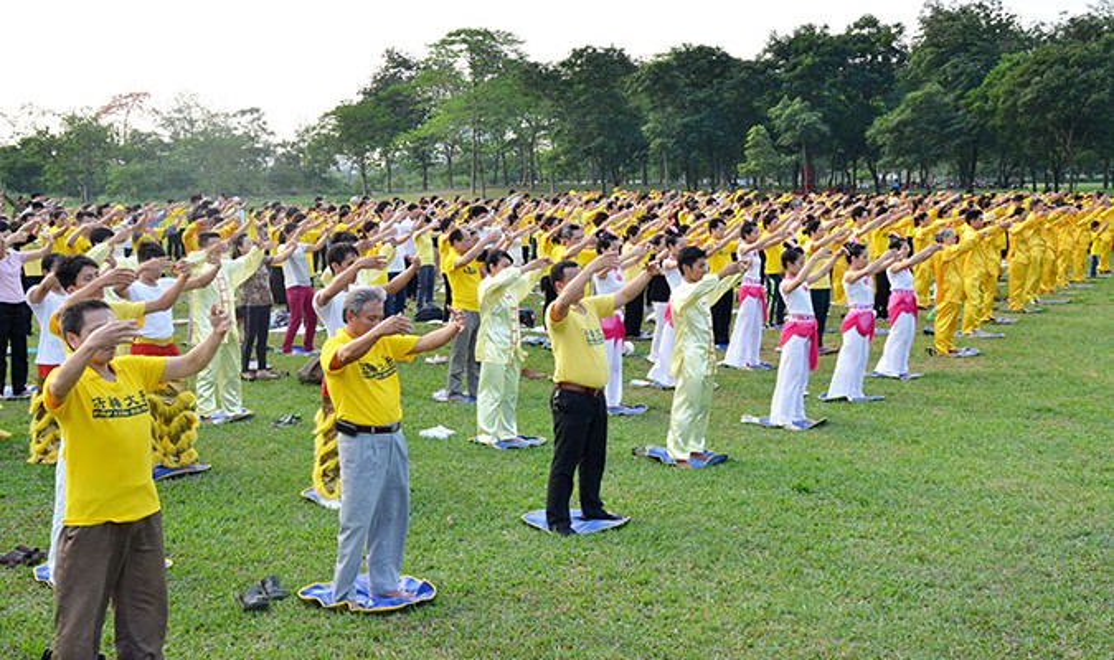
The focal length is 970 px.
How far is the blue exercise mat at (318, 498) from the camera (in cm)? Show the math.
Edge pixels: (302, 490), (339, 507)
Actual size ≈ 33.8 cm
Size in pixels = √((339 − 302)² + (507 − 490)²) = 41 px
Distance = focal length × actual size / size in pixels = 970 × 33.8 / 41 = 799.7 cm
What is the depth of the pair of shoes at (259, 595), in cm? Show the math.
Edge pixels: (241, 607), (281, 583)
Actual size ≈ 29.5 cm
Size in pixels = √((281 − 241)² + (607 − 583)²) = 47 px
Distance = focal length × actual size / size in pixels = 970 × 29.5 / 47 = 608.8 cm
